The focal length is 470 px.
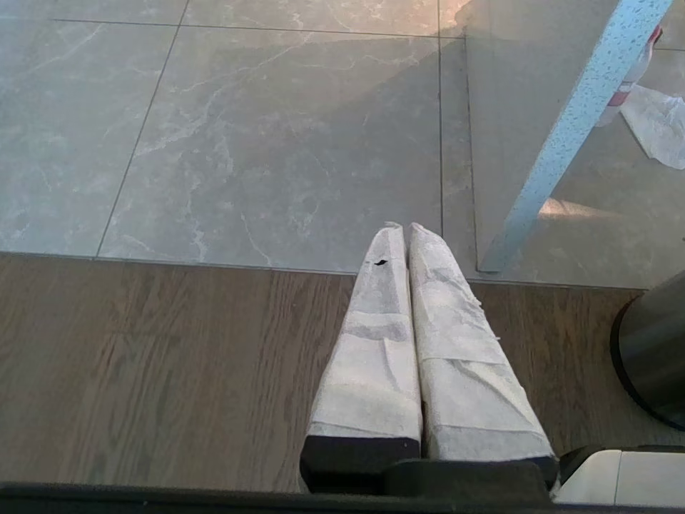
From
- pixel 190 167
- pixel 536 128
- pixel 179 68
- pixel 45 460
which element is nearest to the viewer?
pixel 536 128

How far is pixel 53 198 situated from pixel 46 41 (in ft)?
1.491

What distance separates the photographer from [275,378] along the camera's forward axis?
723mm

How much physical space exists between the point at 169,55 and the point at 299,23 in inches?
12.05

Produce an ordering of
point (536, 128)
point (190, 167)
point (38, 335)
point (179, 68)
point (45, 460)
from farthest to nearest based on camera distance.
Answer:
point (179, 68)
point (190, 167)
point (38, 335)
point (45, 460)
point (536, 128)

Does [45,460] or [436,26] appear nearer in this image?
[45,460]

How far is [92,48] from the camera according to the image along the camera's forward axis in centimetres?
107.5

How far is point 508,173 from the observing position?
64.3cm

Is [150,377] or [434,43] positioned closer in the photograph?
[150,377]

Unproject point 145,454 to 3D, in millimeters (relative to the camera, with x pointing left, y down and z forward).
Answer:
(286, 287, 676)

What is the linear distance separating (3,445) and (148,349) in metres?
0.234

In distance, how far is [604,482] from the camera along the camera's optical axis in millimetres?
425

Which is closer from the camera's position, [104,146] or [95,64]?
[104,146]

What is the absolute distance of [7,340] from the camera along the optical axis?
76.2 cm

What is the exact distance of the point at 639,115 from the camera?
0.950 meters

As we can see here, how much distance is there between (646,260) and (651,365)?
0.761 feet

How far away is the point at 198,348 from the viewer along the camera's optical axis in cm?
74.7

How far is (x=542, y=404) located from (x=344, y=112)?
66.8 centimetres

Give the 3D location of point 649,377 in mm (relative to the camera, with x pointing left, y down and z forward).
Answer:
(-448, 176, 653)

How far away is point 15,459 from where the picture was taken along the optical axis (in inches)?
26.74

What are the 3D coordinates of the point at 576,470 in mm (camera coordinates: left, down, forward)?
(-226, 206, 434)

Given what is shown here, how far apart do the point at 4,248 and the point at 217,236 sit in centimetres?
37.5

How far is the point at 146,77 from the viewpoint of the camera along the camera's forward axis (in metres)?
1.029
